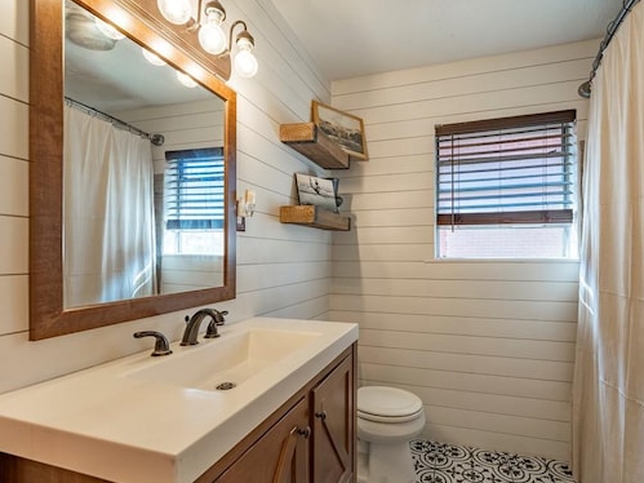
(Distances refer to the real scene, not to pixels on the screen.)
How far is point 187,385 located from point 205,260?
47cm

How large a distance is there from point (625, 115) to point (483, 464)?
1932mm

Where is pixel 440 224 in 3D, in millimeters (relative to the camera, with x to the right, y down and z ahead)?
(797, -113, 2342)

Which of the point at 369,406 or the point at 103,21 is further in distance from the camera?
the point at 369,406

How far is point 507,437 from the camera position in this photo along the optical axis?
2085 mm

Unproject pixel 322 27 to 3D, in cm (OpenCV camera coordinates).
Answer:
(1, -117, 202)

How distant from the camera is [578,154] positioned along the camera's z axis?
6.51 feet

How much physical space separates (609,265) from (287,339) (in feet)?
4.72

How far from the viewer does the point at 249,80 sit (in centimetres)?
168

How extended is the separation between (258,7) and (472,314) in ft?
6.68

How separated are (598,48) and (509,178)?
0.84 meters

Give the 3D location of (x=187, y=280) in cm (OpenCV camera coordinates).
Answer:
(-47, 14, 133)

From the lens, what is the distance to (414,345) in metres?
2.31

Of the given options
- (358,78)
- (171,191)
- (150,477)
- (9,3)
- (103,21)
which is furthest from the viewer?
(358,78)

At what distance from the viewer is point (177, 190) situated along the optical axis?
133 centimetres

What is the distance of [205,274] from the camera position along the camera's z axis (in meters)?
1.41

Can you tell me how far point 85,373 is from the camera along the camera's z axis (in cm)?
92

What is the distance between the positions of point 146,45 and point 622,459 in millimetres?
2266

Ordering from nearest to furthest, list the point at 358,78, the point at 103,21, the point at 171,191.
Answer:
the point at 103,21 → the point at 171,191 → the point at 358,78

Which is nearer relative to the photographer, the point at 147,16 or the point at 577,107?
the point at 147,16

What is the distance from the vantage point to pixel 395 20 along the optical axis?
1914 millimetres

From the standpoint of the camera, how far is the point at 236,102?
5.19ft

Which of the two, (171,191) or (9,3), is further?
(171,191)
